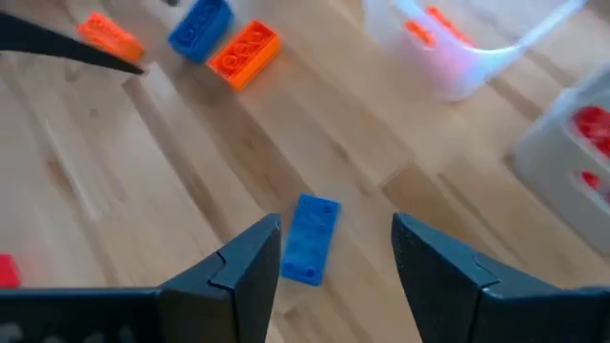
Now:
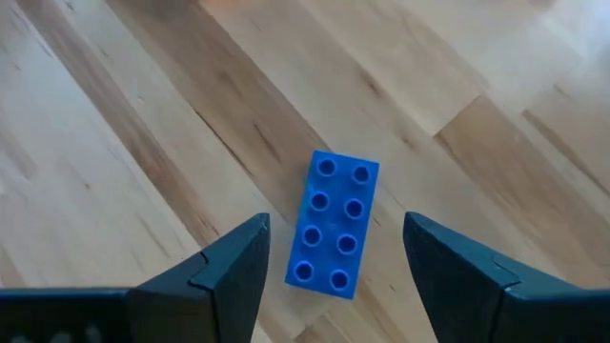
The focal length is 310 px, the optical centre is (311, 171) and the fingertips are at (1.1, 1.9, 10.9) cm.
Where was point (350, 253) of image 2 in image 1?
[318, 257]
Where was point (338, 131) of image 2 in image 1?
[319, 181]
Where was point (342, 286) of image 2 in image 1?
[311, 276]
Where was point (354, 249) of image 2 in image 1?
[321, 254]
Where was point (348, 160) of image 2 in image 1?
[320, 200]
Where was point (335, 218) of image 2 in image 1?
[310, 235]
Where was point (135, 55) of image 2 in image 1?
[195, 129]
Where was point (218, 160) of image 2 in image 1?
[242, 198]
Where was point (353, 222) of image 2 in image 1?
[321, 238]
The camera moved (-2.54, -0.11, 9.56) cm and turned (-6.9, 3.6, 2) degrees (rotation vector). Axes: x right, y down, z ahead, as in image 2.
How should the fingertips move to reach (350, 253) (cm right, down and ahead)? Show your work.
Match in image 1: (318, 257)
Lens distortion: small
Corrected for the turn = (318, 257) rotated by (6.9, -3.6, -2) degrees = (301, 218)
Parallax in x = 301 - 350 = -49 px
Pixels from centre = 301 - 311 = -10 px
Depth = (focal length · move right - pixels from centre · move ahead) / parallax = (310 · (-2.54) - (-10) · 9.56) / (-49) = (-787.4 - (-95.6)) / (-49) = -691.8 / (-49) = 14.1 cm
Right of the camera = (x - centre x) · depth / focal length = (350 - 311) · 14.1 / 310 = 1.8 cm
Down from the camera = (y - centre y) · depth / focal length = (253 - 171) · 14.1 / 310 = 3.7 cm
From the fingertips = (right, down, depth) - fingertips = (1.8, 3.7, 14.1) - (1.1, 1.9, 10.9) = (0.7, 1.8, 3.2) cm
Between the fingers? no
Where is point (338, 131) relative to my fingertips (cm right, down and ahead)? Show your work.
Match in image 1: (319, 181)
Lens distortion: small
Corrected for the turn = (319, 181) rotated by (6.9, -3.6, -2) degrees = (299, 144)
Parallax in x = 299 - 338 = -39 px
Pixels from centre = 299 - 311 = -12 px
Depth = (focal length · move right - pixels from centre · move ahead) / parallax = (310 · (-2.54) - (-12) · 9.56) / (-39) = (-787.4 - (-114.72)) / (-39) = -672.68 / (-39) = 17.2 cm
Right of the camera = (x - centre x) · depth / focal length = (338 - 311) · 17.2 / 310 = 1.5 cm
Down from the camera = (y - centre y) · depth / focal length = (131 - 171) · 17.2 / 310 = -2.2 cm
From the fingertips = (right, down, depth) - fingertips = (1.5, -2.2, 17.2) - (1.1, 1.9, 10.9) = (0.4, -4.1, 6.3) cm
Between the fingers? no
